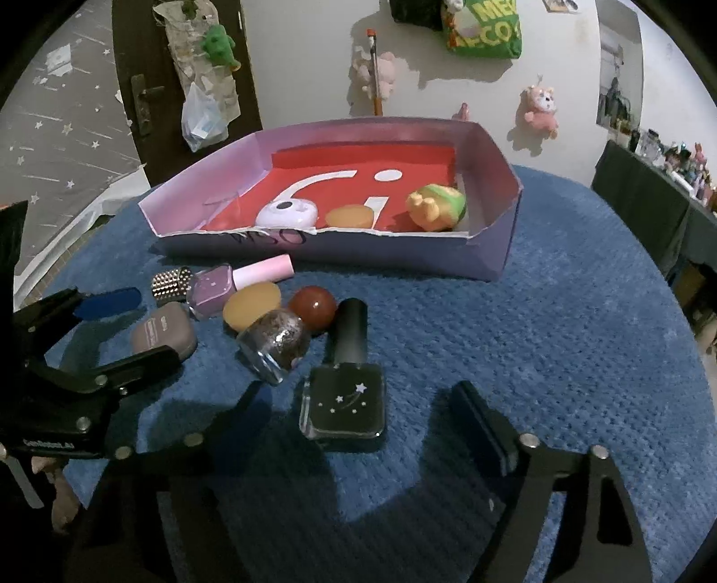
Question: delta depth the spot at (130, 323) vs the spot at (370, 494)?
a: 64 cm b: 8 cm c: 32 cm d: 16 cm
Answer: b

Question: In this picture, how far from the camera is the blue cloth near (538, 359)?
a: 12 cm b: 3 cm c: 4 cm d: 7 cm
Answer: a

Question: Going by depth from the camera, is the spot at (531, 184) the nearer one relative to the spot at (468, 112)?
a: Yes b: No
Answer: a

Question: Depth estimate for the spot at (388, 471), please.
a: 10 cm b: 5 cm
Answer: a

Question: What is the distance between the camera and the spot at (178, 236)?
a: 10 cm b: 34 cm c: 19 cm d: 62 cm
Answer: c

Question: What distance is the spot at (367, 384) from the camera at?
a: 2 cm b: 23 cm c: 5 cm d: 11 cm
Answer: d

